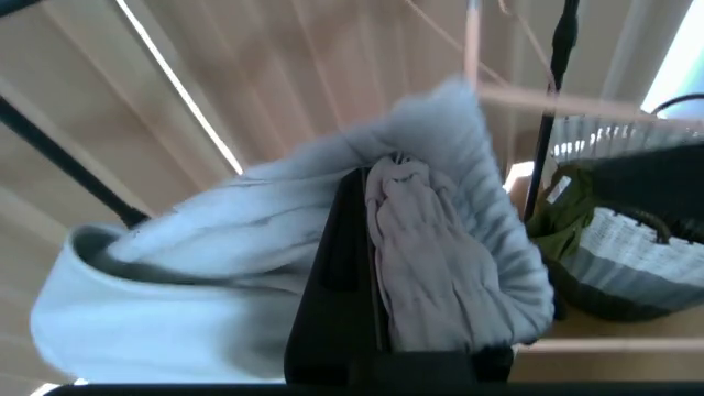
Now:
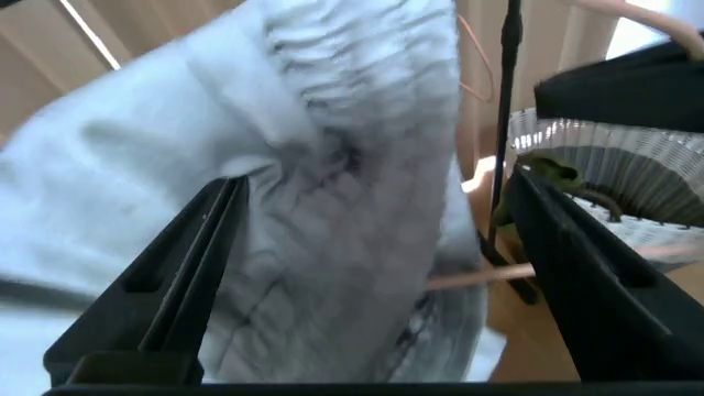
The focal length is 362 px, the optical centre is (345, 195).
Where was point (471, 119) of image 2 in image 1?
[507, 126]
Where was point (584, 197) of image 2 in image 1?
[631, 215]
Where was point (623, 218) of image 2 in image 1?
[671, 240]
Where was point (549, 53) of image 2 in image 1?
[599, 57]
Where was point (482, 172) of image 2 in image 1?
[515, 177]
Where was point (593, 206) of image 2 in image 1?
[638, 225]
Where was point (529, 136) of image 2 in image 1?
[571, 144]
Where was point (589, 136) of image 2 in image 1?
[637, 149]
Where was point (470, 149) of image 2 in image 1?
[505, 153]
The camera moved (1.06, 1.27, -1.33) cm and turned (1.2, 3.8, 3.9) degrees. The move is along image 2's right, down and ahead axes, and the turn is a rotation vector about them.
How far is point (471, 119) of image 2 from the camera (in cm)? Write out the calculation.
Same point in image 1: (507, 126)
Lens distortion: small
Corrected for the turn = (507, 126) rotated by (-1.2, -3.8, -3.9) degrees = (474, 126)
Disparity in y = 126 − 119 = 7 px, too small to triangulate
Depth by eye ≈ 112.6 cm
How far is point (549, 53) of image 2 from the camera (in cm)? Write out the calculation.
Same point in image 1: (599, 57)
Lens distortion: small
Corrected for the turn = (599, 57) rotated by (-1.2, -3.8, -3.9) degrees = (554, 56)
Disparity in x = 554 − 549 = 5 px, too small to triangulate
Depth by eye ≈ 111.1 cm
